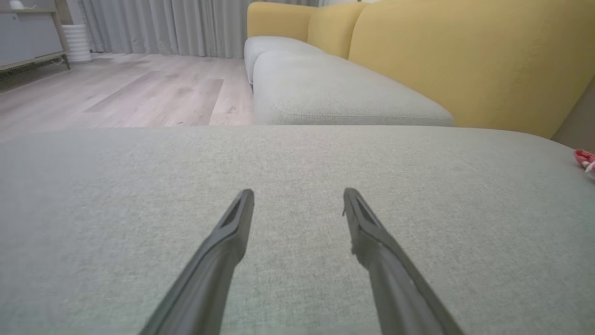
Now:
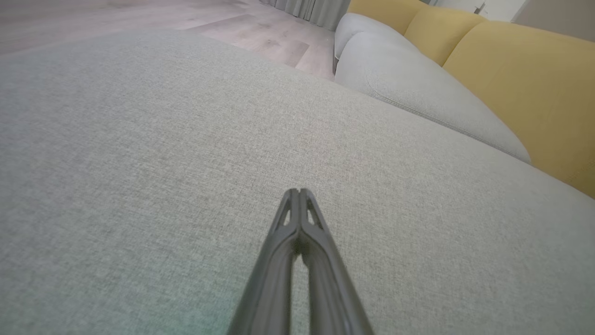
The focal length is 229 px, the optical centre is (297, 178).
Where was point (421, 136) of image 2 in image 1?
[321, 159]
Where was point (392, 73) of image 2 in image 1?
[294, 86]
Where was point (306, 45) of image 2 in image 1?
[220, 81]
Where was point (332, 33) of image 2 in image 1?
[242, 61]
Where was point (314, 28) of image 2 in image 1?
[225, 61]
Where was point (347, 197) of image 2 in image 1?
hidden
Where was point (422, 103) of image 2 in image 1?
[331, 105]
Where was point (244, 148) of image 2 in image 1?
[51, 312]
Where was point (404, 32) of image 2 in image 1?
[306, 38]
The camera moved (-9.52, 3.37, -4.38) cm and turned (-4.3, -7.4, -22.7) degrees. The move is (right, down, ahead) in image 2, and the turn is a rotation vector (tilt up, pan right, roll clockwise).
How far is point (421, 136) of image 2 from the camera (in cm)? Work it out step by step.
Same point in image 1: (321, 159)
Lens distortion: small
With the camera's turn undone = (321, 159) rotated by (4.3, 7.4, 22.7) degrees = (360, 158)
Parallax in x = 360 − 421 = -61 px
Pixels from centre = 360 − 297 = 63 px
Depth = (focal length × move right − pixels from centre × move ahead) / parallax = (229 × (-9.52) − 63 × (-4.38)) / (-61) = (-2180.08 − (-275.94)) / (-61) = -1904.14 / (-61) = 31.2 cm
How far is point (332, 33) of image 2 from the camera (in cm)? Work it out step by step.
Same point in image 1: (242, 61)
Lens distortion: small
With the camera's turn undone = (242, 61) rotated by (4.3, 7.4, 22.7) degrees = (324, 33)
Parallax in x = 324 − 332 = -8 px, too small to triangulate
Estimated depth ≈ 299.3 cm
